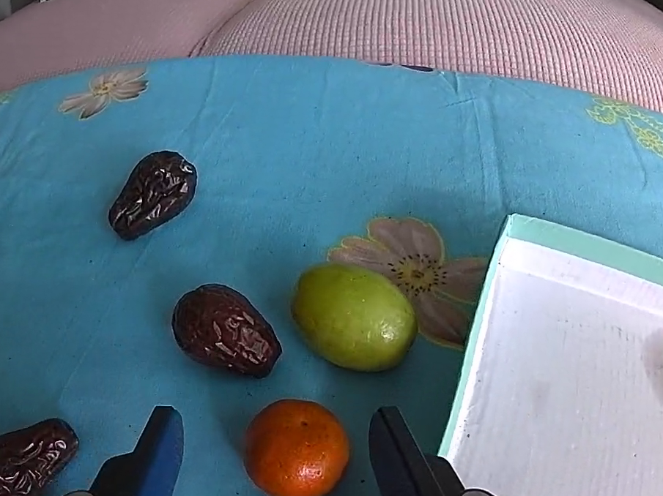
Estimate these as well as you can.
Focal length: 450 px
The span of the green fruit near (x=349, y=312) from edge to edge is 48 millimeters.
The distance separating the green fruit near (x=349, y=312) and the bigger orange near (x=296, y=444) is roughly 52 millimeters.
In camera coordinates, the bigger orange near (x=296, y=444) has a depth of 136 millimeters.
